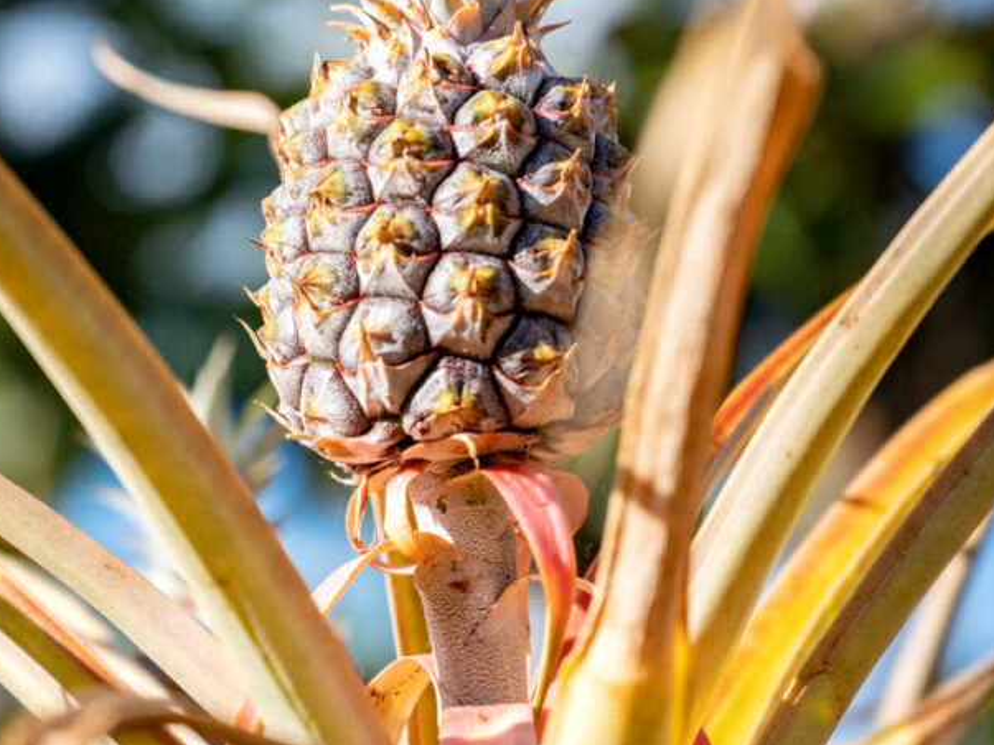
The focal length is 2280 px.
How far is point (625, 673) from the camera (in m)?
0.520
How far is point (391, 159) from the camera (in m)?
0.645
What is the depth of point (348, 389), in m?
0.645
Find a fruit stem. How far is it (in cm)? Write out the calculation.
Position in the image: (472, 590)
Edge pixels: (455, 478), (488, 704)
Apparent size = √((488 - 455)² + (704 - 478)²) = 228 px
Physical size ≈ 6.5 cm
Depth = focal length × physical size / apparent size = 2280 × 6.5 / 228 = 65.0 cm
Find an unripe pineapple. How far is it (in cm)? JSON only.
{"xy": [445, 144], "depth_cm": 64.6}
